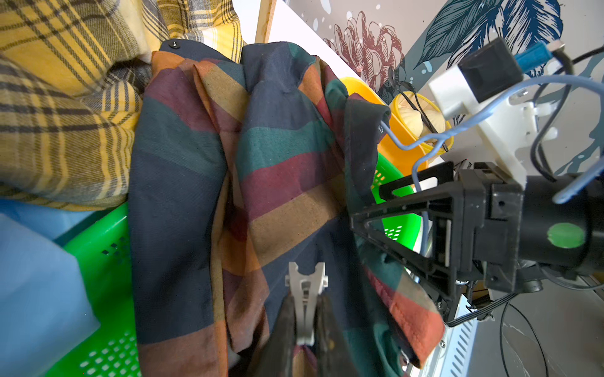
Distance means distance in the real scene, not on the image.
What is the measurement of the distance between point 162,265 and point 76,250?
6.2cm

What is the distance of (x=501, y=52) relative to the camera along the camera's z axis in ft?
0.445

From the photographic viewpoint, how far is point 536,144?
0.433 ft

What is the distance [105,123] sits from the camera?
13.8cm

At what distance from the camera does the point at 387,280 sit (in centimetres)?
17.5

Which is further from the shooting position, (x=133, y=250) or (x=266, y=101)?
(x=266, y=101)

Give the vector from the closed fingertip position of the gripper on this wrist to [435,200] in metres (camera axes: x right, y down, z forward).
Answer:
(0.084, -0.041, 0.037)

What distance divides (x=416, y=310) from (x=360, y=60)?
2.141 feet

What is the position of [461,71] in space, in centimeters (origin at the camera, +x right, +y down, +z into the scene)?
(11.2, -7.5, 14.8)

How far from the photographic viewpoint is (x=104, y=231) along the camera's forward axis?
0.174 m

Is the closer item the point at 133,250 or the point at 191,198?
the point at 133,250

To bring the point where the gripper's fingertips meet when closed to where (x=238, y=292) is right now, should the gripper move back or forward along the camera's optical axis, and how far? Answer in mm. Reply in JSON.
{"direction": "forward", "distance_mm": 85}

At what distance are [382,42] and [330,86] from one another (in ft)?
1.511

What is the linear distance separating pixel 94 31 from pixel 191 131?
3.66 inches

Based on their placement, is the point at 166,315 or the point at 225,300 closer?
the point at 166,315

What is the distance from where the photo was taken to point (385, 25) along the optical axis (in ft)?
1.807

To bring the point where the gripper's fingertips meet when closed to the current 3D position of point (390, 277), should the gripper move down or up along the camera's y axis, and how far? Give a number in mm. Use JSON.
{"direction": "down", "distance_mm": 22}

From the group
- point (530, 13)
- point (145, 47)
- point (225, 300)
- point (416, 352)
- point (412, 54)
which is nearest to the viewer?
point (416, 352)

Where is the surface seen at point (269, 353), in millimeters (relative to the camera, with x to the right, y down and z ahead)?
(-9, 48, 64)

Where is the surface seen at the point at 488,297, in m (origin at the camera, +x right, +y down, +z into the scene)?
(0.343, 0.193, 0.386)

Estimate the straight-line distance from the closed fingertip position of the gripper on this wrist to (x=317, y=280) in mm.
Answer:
14

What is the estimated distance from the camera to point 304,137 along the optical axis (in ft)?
0.704

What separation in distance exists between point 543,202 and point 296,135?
0.602 feet

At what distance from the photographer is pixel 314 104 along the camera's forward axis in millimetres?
236

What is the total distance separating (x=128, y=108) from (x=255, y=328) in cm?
22.6

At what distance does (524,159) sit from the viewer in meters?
0.141

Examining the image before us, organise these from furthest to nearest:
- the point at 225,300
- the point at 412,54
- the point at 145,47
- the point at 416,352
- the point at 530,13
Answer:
the point at 412,54, the point at 530,13, the point at 145,47, the point at 225,300, the point at 416,352
